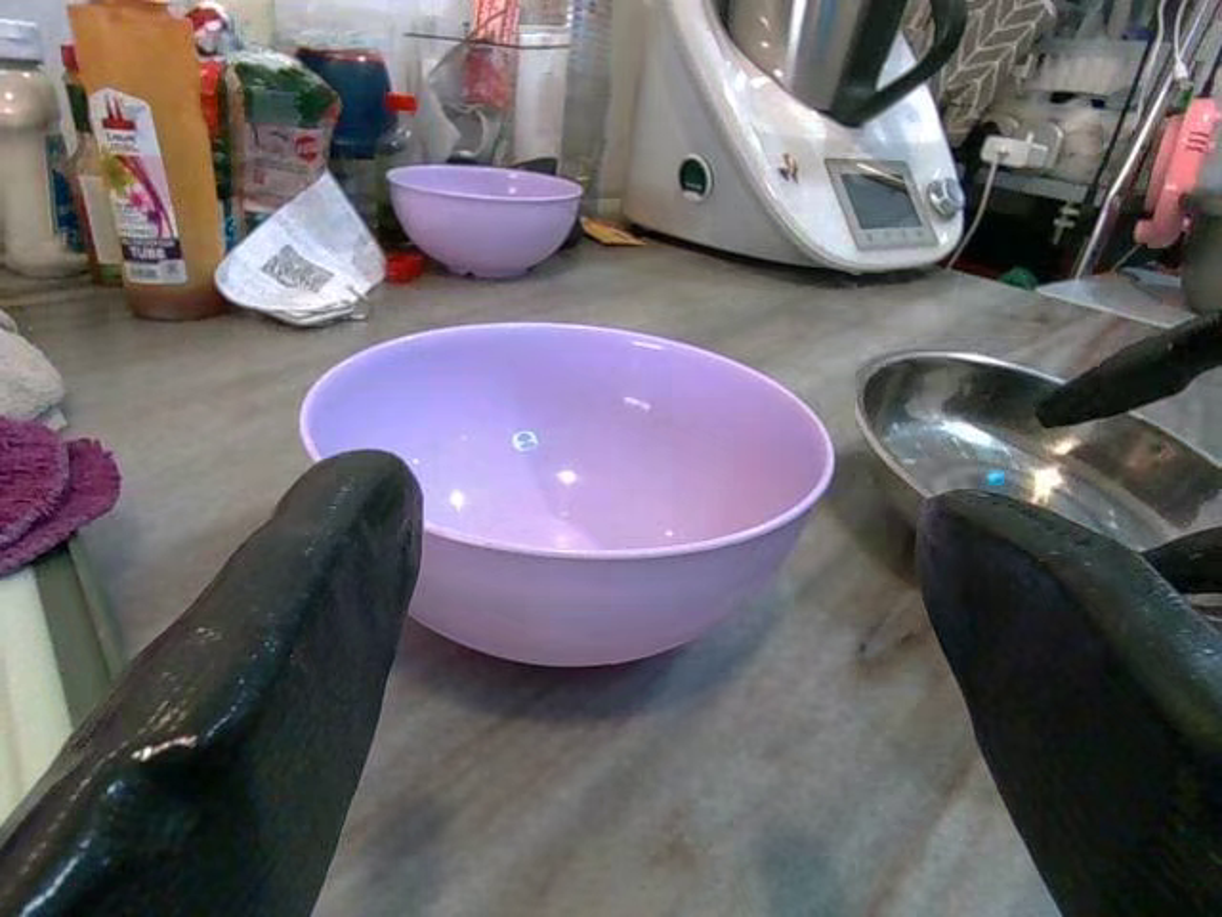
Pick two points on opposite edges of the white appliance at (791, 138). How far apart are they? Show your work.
Real size ≈ 31.8 cm
Edge pixels: (637, 113), (953, 165)
Size in the image = √((953 − 637)² + (165 − 113)²) = 320 px
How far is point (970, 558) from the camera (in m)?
0.088
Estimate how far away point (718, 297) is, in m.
0.589
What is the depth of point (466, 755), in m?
0.186
